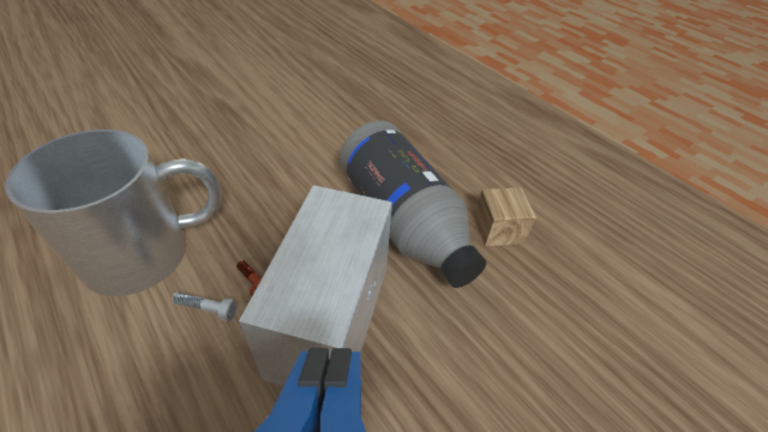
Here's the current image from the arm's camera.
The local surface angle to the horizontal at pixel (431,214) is 36 deg.
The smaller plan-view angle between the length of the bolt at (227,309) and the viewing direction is 80 deg.
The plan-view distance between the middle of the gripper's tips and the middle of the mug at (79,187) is 0.226 m.
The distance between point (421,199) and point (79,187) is 0.248 m.
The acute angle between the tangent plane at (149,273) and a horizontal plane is 88 deg.
